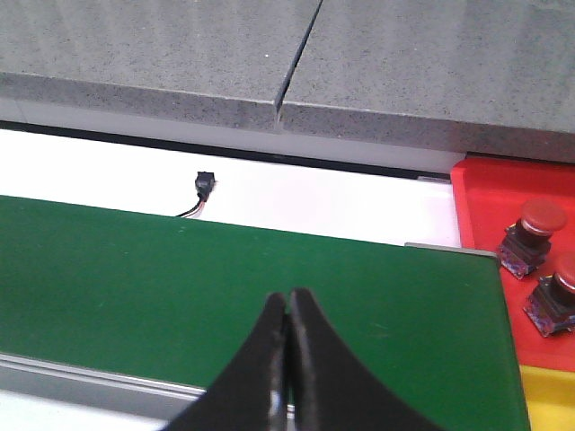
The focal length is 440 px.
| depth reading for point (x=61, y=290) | 34.9 centimeters |
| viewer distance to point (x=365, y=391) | 6.9 centimeters |
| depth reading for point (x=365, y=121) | 49.3 centimeters |
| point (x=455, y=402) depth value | 28.9 centimeters |
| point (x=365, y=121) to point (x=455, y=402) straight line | 30.2 centimeters |
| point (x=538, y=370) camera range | 34.2 centimeters |
